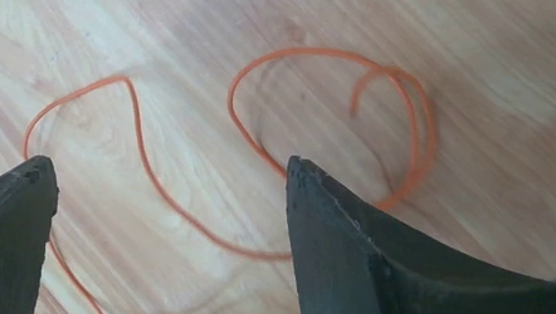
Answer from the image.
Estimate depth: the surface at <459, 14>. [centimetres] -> Maybe 15.7 cm.
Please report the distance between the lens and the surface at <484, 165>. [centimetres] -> 17.0 cm, roughly.
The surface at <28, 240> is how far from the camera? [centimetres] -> It's 12.2 cm away.
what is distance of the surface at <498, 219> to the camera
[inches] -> Roughly 6.9 in from the viewpoint.
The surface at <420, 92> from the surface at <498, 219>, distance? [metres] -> Around 0.044 m.
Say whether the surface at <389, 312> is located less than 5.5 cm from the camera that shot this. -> no
